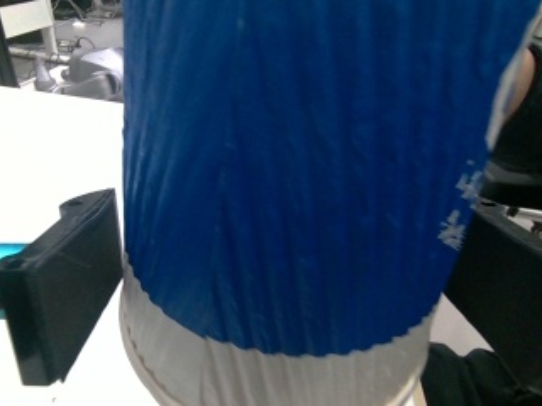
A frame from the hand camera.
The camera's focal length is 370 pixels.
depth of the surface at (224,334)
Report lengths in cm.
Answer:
6.5 cm
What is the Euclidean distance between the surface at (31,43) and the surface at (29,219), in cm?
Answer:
251.8 cm
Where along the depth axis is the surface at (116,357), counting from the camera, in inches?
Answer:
8.2 in
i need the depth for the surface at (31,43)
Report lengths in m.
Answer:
2.173 m
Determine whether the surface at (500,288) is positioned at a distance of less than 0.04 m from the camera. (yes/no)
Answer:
No
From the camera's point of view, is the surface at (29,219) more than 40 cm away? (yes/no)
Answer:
No
